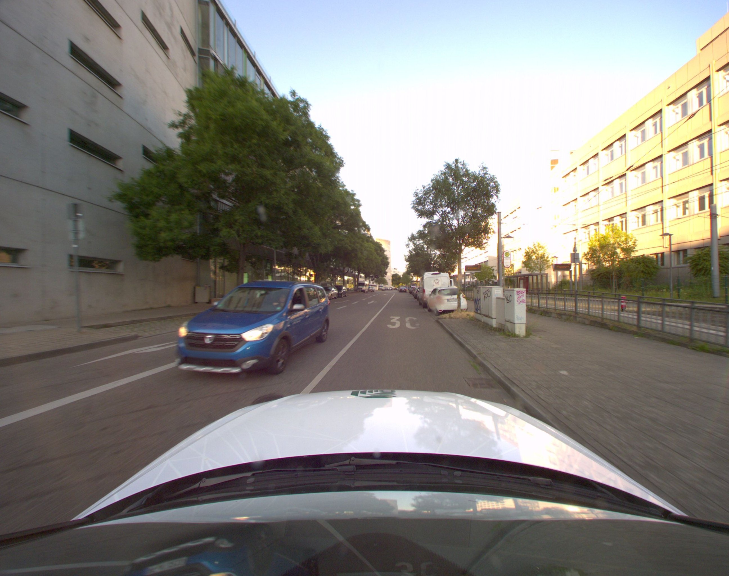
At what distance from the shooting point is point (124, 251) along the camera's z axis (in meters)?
11.6

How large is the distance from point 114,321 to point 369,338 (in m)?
9.18

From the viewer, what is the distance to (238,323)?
458 centimetres

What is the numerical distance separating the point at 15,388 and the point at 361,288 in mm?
51674

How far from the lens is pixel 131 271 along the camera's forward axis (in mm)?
11988

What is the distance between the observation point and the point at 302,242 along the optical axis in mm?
15045

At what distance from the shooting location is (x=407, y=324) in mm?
11889

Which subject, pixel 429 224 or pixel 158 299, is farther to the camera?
pixel 158 299

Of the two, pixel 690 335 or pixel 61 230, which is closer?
pixel 690 335

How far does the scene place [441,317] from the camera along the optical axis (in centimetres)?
1316

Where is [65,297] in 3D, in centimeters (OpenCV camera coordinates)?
(-1034, 39, 926)

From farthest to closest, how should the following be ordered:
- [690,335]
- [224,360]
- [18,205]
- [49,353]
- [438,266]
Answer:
1. [438,266]
2. [18,205]
3. [690,335]
4. [49,353]
5. [224,360]

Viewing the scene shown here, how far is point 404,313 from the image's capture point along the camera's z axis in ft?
55.5

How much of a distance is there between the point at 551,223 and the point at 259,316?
2070 inches

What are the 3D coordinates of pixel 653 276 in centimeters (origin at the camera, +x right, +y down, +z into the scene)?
(2818, -101, 2705)

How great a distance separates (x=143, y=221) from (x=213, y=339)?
9.23 meters

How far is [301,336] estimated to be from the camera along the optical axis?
5862 millimetres

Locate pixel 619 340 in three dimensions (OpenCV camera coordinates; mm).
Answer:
(6536, 1397, 7124)

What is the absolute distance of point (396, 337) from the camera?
8.58 meters

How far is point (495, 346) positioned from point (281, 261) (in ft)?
81.5

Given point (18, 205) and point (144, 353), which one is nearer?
point (144, 353)

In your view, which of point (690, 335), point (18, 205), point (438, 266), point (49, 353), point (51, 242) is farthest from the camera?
point (438, 266)

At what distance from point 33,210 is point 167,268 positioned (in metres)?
6.29
